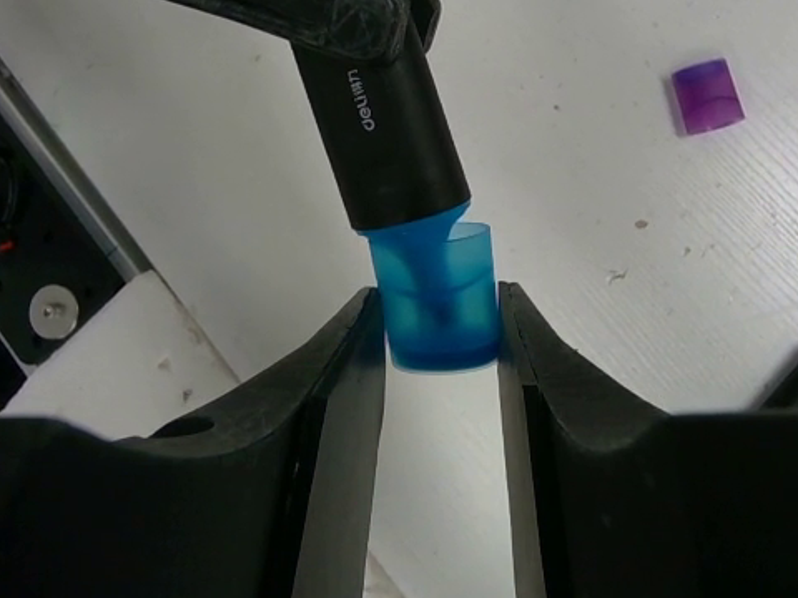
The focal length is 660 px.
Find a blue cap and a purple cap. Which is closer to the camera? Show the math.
Blue cap: at (433, 263), depth ≈ 12.9 cm
Purple cap: at (705, 92), depth ≈ 30.2 cm
Depths: 12.9 < 30.2
Answer: blue cap
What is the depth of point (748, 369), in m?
0.302
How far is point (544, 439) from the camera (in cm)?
6.7
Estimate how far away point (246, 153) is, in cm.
35.0
